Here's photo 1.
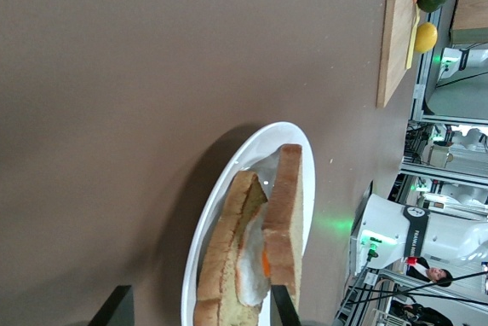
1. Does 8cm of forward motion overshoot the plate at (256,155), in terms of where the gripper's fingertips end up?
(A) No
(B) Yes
(A) No
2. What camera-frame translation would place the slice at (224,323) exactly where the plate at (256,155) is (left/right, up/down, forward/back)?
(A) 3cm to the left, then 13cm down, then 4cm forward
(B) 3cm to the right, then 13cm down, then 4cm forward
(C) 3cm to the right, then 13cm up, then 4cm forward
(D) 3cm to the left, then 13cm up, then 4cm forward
(C) 3cm to the right, then 13cm up, then 4cm forward
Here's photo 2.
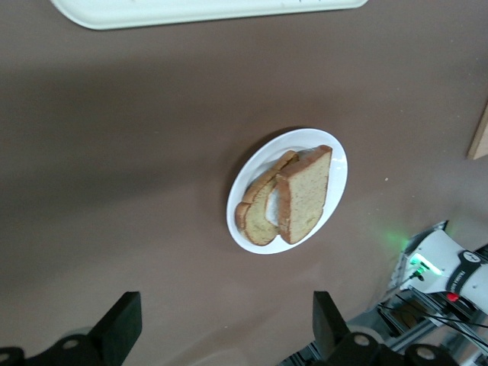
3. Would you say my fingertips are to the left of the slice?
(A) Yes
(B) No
(A) Yes
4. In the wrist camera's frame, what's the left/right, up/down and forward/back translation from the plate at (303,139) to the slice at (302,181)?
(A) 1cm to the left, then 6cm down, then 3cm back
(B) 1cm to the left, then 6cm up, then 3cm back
(A) 1cm to the left, then 6cm down, then 3cm back
